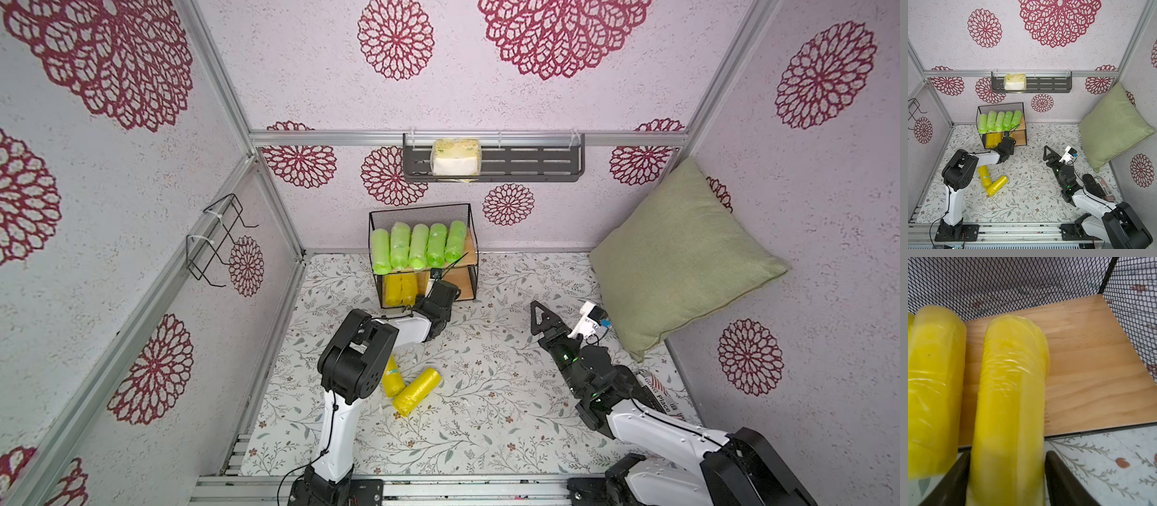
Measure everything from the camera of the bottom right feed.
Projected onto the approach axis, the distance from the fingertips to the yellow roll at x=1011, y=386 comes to 13 millimeters.
